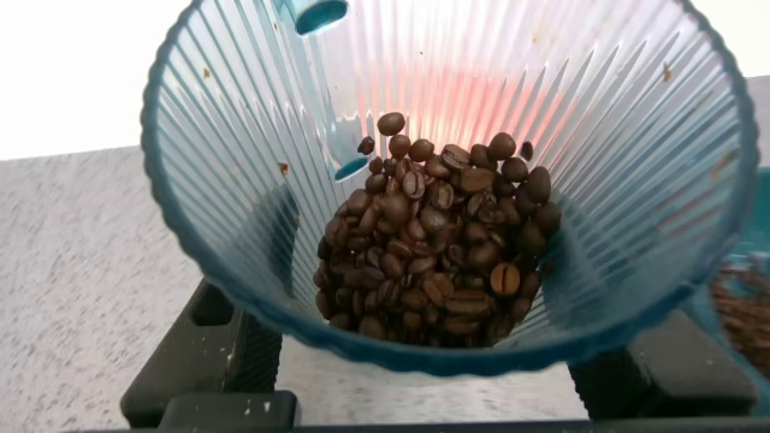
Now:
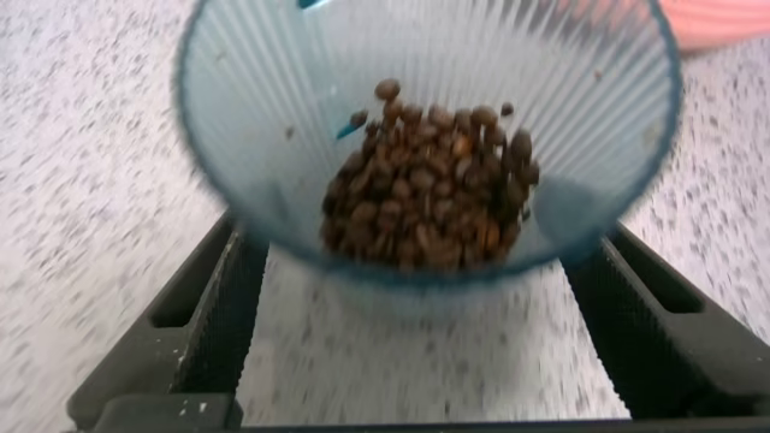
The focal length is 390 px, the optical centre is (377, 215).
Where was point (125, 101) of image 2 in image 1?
[158, 256]
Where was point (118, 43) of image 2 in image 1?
[150, 220]
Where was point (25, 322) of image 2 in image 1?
[107, 396]
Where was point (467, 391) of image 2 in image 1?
[360, 402]
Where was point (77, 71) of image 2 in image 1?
[126, 239]
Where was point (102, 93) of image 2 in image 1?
[143, 252]
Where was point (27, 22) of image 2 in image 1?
[91, 210]
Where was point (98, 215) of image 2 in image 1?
[146, 328]
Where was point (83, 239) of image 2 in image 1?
[139, 343]
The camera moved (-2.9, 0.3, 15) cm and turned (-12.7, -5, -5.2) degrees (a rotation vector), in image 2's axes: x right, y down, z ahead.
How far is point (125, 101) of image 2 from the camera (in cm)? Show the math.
Match in image 1: (158, 256)
Lens distortion: small
With the camera's turn undone = (158, 256) rotated by (12.7, 5, 5.2) degrees = (201, 152)
Parallax in x = 201 - 125 = 76 px
Pixels from centre = 201 - 377 = -176 px
Depth = (focal length × move right - pixels from centre × move ahead) / parallax = (390 × (-2.9) - (-176) × 15) / 76 = (-1131 - (-2640)) / 76 = 1509 / 76 = 19.9 cm
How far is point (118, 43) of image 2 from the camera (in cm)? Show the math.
Match in image 1: (150, 220)
Lens distortion: small
With the camera's turn undone = (150, 220) rotated by (12.7, 5, 5.2) degrees = (192, 115)
Parallax in x = 192 - 118 = 74 px
Pixels from centre = 192 - 377 = -185 px
Depth = (focal length × move right - pixels from centre × move ahead) / parallax = (390 × (-2.9) - (-185) × 15) / 74 = (-1131 - (-2775)) / 74 = 1644 / 74 = 22.2 cm
